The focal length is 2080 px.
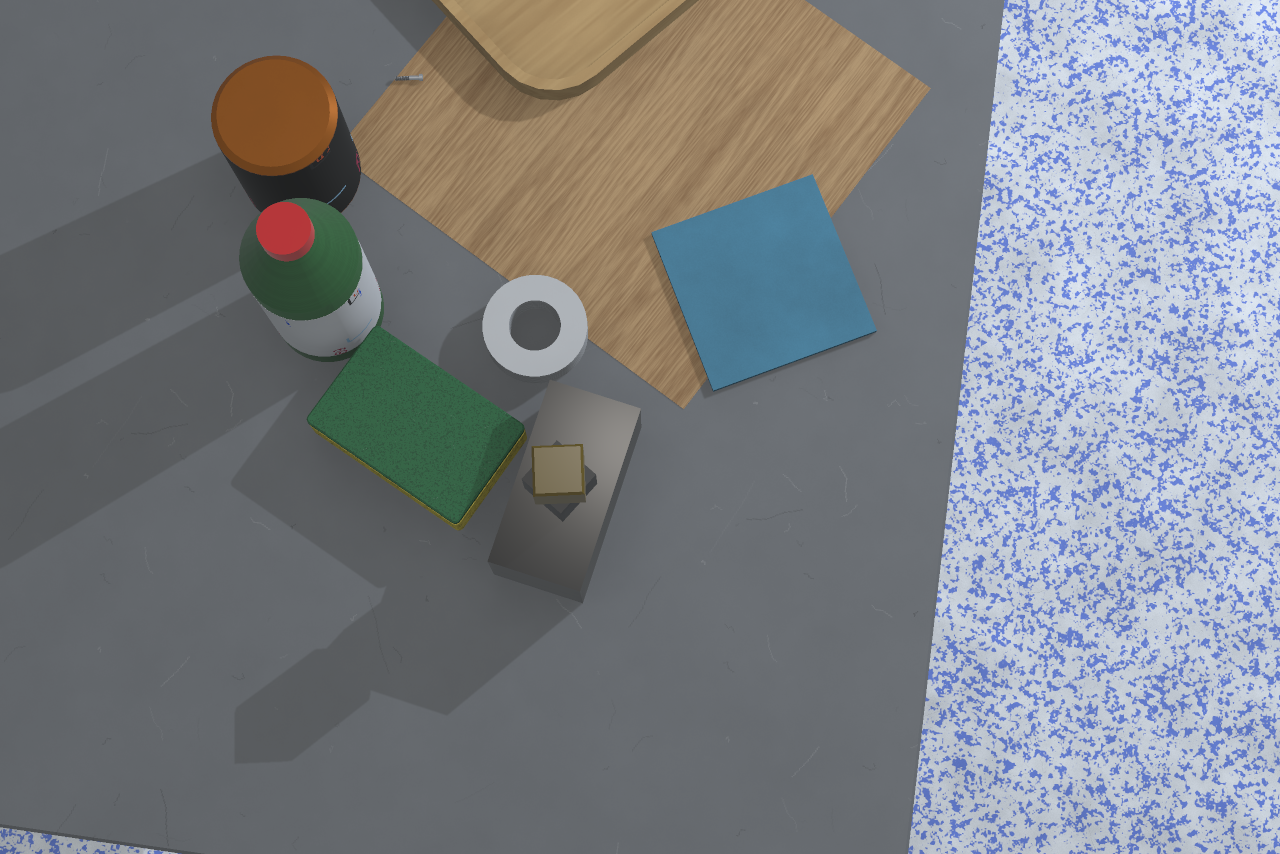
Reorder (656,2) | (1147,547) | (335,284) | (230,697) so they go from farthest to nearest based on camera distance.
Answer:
1. (1147,547)
2. (656,2)
3. (230,697)
4. (335,284)

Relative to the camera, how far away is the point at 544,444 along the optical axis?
1.225 metres

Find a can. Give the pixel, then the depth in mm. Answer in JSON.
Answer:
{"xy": [285, 134], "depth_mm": 1207}

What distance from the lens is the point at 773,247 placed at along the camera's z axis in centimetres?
130.2

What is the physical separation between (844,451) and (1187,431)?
2.638ft

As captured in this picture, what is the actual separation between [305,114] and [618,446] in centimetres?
26.6

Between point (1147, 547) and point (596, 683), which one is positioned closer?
point (596, 683)

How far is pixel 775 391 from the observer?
50.70 inches

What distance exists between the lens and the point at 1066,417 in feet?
6.506

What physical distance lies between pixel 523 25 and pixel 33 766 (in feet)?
1.806

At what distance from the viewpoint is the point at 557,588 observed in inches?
48.35

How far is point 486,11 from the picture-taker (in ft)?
4.383

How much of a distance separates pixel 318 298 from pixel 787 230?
308 millimetres

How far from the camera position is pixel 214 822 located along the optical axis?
1.235 meters

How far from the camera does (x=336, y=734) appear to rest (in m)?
1.245

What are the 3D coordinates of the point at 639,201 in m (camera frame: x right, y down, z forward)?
(0.000, -0.142, 1.313)

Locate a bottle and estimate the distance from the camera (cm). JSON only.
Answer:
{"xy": [311, 278], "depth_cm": 116.1}

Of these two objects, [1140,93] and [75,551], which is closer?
[75,551]

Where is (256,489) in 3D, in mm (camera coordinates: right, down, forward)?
(-235, 38, 1276)
